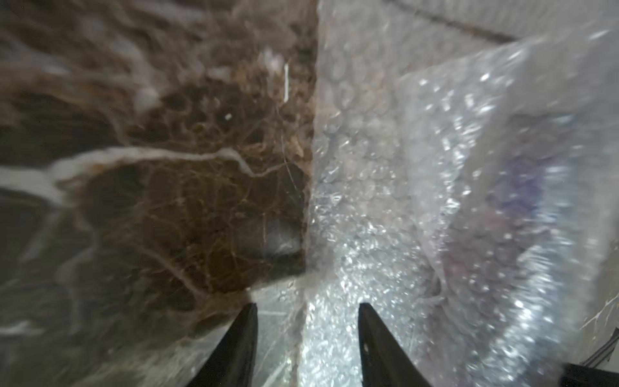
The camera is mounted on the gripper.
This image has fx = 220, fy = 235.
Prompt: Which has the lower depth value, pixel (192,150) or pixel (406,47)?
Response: pixel (192,150)

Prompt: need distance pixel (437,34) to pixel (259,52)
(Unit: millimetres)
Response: 89 mm

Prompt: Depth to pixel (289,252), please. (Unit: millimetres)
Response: 102 mm

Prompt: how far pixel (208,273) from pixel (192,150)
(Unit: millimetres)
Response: 47 mm

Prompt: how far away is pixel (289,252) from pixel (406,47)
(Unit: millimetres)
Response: 105 mm

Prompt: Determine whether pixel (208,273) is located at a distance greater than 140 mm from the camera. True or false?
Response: false

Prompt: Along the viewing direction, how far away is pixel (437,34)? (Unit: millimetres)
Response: 106 mm

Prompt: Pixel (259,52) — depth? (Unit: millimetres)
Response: 78 mm

